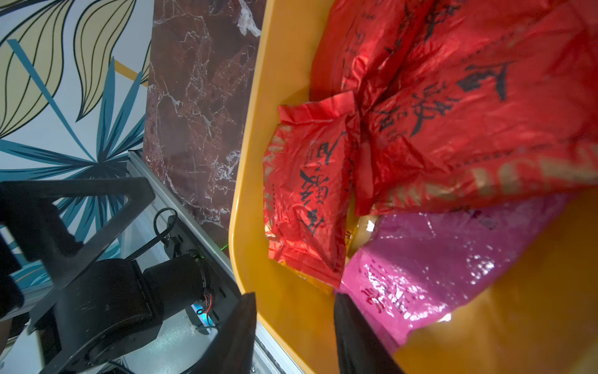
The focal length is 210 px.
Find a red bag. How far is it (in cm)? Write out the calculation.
Pixel: (312, 148)
Opposite edges: (264, 180), (351, 190)
Size in the image = √((351 - 264)² + (190 - 180)²) = 88 px
Real size ≈ 5.3 cm
Distance from the camera = focal length · real size / size in the image = 210 · 5.3 / 88 = 12.6 cm
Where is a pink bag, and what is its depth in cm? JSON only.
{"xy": [430, 259], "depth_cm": 10.9}
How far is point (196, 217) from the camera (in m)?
0.312
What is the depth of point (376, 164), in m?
0.111
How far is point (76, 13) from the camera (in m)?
0.315
